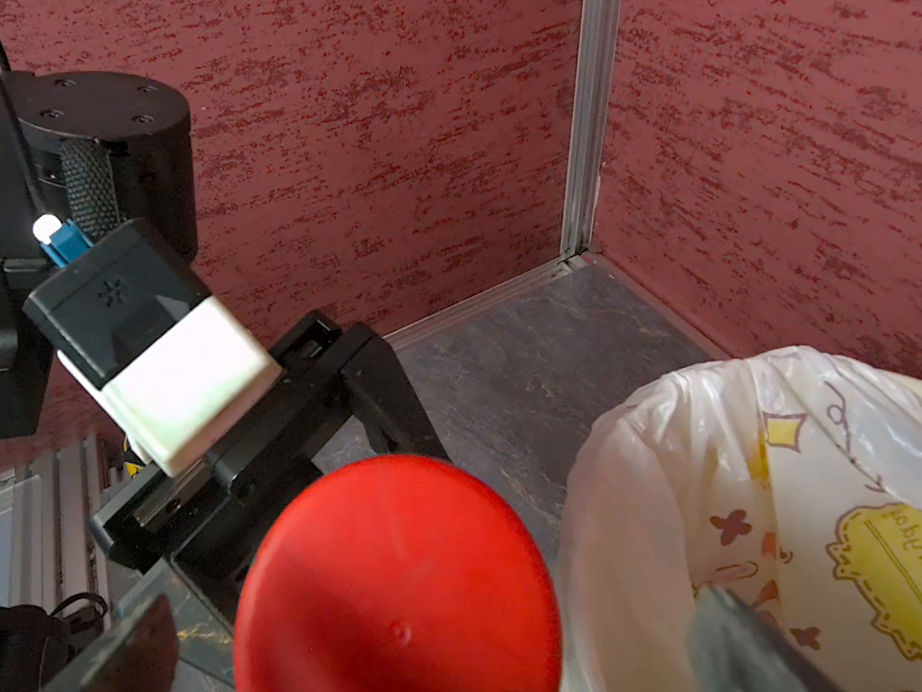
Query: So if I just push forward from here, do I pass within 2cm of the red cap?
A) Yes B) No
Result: A
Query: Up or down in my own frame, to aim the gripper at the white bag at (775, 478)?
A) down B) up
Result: A
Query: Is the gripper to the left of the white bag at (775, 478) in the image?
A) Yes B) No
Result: A
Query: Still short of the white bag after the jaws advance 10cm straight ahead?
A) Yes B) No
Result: A
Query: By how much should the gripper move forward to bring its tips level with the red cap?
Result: 0.9cm.
